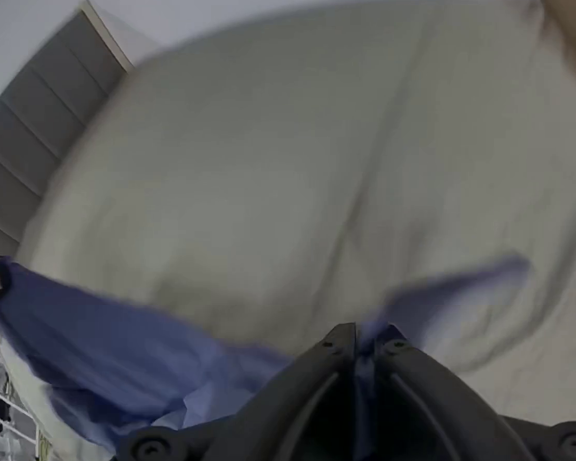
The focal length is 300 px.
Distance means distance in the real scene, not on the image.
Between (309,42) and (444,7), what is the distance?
34.2 cm

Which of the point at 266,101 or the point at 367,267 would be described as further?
the point at 266,101

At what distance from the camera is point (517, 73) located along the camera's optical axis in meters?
0.337

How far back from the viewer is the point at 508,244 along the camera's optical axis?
0.834 ft

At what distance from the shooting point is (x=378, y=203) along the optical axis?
338 mm

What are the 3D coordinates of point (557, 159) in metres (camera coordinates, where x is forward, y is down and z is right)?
(0.260, -0.087, 0.340)

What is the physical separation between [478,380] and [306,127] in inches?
16.00

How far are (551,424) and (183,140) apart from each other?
0.705 metres

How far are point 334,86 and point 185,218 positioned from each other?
328 mm

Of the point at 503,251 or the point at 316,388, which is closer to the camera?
the point at 316,388

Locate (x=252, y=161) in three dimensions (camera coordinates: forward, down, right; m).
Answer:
(0.451, -0.104, -0.056)

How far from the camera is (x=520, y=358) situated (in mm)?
206

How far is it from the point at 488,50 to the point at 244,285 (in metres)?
0.569

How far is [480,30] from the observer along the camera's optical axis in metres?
0.415

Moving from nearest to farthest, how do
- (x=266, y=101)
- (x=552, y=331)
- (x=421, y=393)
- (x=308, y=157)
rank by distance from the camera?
(x=421, y=393)
(x=552, y=331)
(x=308, y=157)
(x=266, y=101)

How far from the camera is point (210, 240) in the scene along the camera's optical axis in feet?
1.357

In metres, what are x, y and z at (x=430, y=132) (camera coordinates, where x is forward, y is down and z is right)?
(0.352, -0.133, 0.190)

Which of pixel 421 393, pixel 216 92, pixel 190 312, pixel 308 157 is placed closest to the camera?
pixel 421 393

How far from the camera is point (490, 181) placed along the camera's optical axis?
290mm

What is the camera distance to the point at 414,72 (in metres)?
0.416

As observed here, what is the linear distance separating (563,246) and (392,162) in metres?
0.237

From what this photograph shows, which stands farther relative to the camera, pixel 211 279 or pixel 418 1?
pixel 418 1

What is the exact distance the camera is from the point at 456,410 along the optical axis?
5.3 cm
